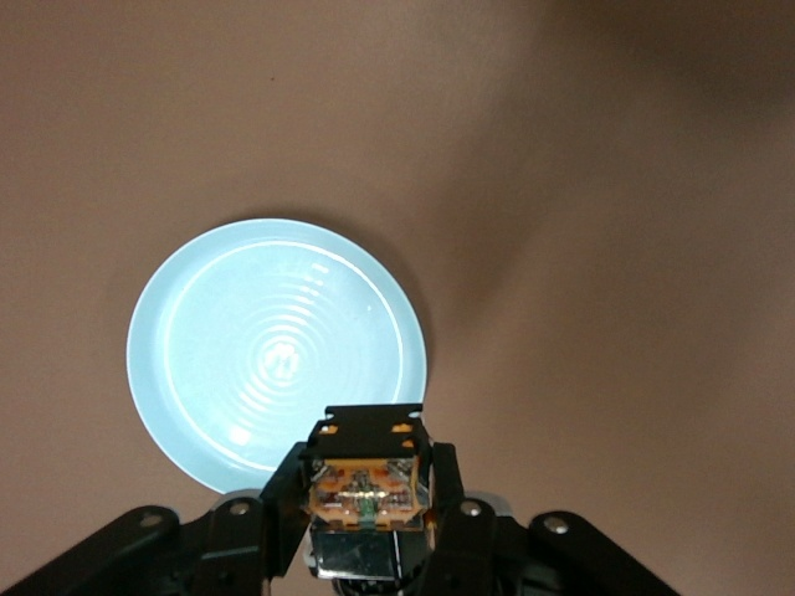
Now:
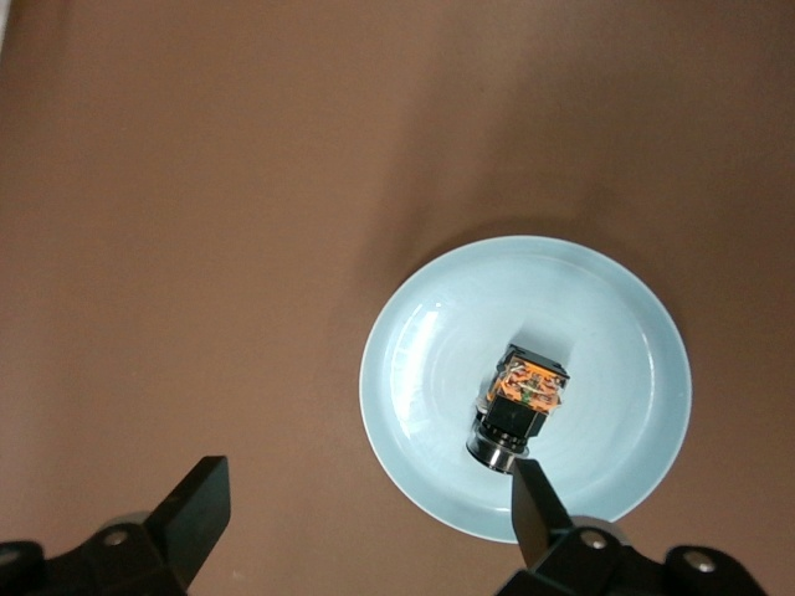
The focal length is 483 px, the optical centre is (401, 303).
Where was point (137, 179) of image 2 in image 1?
out of view
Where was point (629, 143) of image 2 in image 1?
[399, 152]
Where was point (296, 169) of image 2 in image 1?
[85, 122]
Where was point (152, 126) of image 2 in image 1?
out of view
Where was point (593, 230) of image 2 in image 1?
[362, 225]
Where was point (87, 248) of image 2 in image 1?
out of view
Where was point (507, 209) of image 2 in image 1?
[288, 194]
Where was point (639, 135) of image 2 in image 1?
[408, 147]
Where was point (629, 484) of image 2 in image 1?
hidden
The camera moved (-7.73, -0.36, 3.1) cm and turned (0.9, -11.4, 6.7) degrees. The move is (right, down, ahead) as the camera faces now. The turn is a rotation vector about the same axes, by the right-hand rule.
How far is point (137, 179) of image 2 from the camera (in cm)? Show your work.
Same point in image 1: out of view, so can't triangulate
Estimated depth ≈ 30.9 cm
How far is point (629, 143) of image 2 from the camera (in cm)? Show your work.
Same point in image 1: (399, 152)
Lens distortion: small
Without the rotation = (399, 152) rotated by (-0.9, 11.4, -6.7) degrees = (478, 154)
Disparity in x = 478 − 629 = -151 px
Pixels from centre = 478 − 401 = 77 px
Depth = (focal length × move right − pixels from centre × move ahead) ÷ disparity = (483 × (-7.73) − 77 × 3.1) ÷ (-151) = (-3733.59 − 238.7) ÷ (-151) = -3972.29 ÷ (-151) = 26.3 cm
